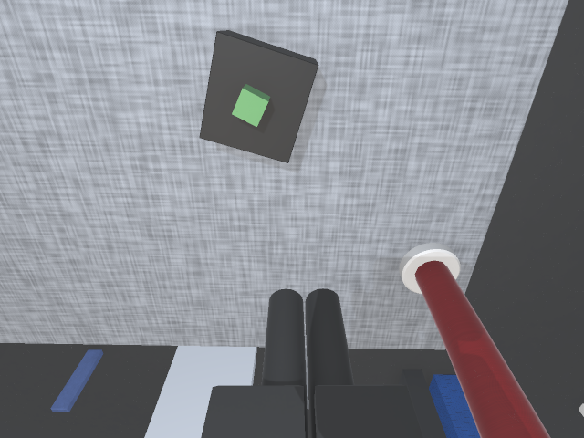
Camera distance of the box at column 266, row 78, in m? 0.342 meters
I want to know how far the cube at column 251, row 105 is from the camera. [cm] 32.8 centimeters
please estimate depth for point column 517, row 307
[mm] 1830 millimeters
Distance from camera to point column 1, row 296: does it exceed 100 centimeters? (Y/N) N
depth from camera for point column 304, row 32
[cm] 38.1 centimeters
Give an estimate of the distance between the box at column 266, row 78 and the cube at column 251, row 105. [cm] 3.7 centimeters
